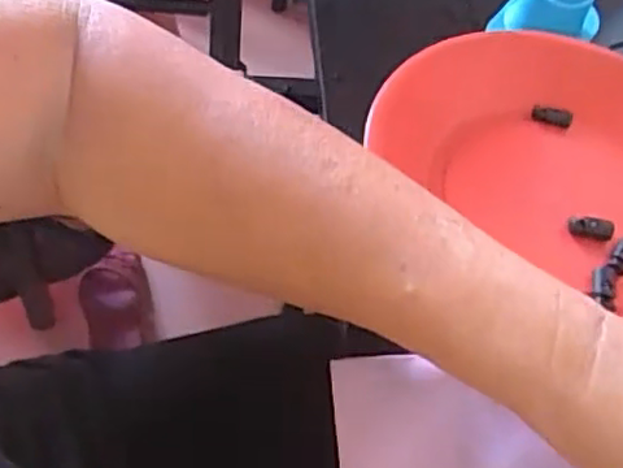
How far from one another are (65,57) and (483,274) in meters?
0.16

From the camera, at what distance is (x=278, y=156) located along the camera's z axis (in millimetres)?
288

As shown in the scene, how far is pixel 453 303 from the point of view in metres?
0.27

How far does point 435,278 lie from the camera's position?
27.0 centimetres

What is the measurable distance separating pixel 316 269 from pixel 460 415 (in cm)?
9.6

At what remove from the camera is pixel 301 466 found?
592mm

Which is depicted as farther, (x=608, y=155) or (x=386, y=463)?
(x=608, y=155)

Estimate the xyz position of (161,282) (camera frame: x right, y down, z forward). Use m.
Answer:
(-0.221, 0.072, 1.189)

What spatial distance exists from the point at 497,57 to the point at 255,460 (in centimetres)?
33.3

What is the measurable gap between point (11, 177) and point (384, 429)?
17.2 cm

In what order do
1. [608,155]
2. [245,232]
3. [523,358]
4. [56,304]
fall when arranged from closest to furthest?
1. [523,358]
2. [245,232]
3. [608,155]
4. [56,304]

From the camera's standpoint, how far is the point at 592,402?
0.26m

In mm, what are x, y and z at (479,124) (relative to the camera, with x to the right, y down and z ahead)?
(91, -59, 436)

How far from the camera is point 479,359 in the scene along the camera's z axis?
26.7 centimetres

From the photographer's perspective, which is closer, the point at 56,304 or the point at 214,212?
the point at 214,212

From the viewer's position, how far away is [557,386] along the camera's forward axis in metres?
0.26

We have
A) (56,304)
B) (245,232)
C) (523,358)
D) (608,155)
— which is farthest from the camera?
(56,304)

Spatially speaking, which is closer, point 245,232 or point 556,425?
point 556,425

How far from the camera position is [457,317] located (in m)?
0.27

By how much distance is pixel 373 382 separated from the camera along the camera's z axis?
1.106 ft

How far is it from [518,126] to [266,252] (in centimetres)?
20.9

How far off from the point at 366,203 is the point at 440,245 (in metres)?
0.03

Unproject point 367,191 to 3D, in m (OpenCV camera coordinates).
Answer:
(0.020, -0.015, 0.285)
